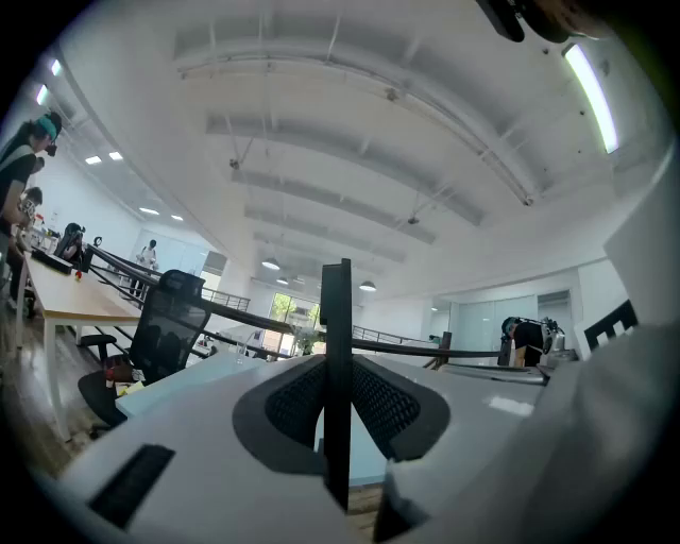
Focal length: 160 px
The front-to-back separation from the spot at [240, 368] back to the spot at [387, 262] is 5.08 m.
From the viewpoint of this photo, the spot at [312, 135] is 2.17 m away.
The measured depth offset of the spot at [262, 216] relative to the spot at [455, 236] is 1.23 m.
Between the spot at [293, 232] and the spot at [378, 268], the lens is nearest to the spot at [293, 232].
